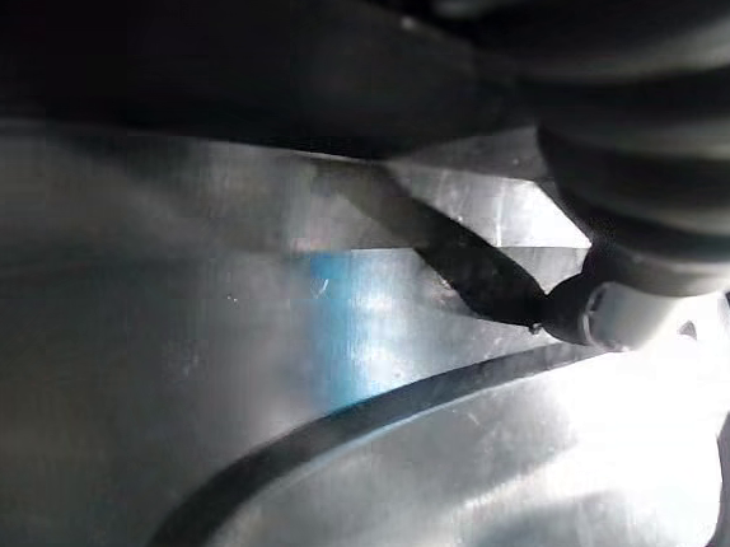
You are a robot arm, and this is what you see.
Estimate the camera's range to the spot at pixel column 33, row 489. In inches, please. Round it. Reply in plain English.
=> Depth: 3 inches.
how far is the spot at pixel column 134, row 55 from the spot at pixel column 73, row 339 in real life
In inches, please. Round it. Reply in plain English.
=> I'd say 2 inches.
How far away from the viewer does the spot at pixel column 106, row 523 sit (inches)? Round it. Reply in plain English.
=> It's 3 inches away.
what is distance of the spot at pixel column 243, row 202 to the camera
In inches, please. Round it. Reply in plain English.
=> Estimated at 4 inches.
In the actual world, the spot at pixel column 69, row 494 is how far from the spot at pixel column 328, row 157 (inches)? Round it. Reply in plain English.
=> Best guess: 4 inches.
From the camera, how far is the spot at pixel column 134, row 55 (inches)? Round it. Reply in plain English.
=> I'd estimate 3 inches.
